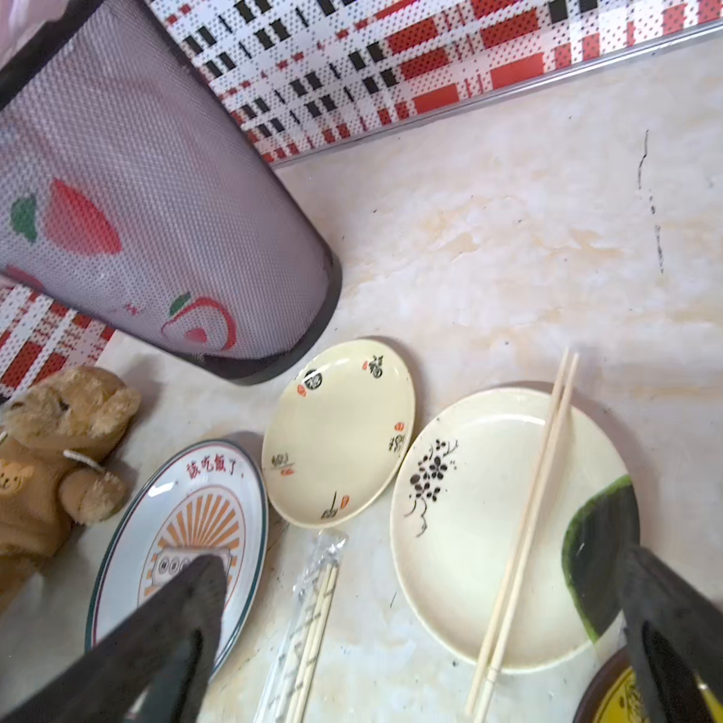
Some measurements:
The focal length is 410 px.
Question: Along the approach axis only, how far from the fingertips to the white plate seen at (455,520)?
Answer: 13.8 cm

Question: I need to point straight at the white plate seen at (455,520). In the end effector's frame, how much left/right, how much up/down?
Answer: right 2.5 cm, then down 12.9 cm

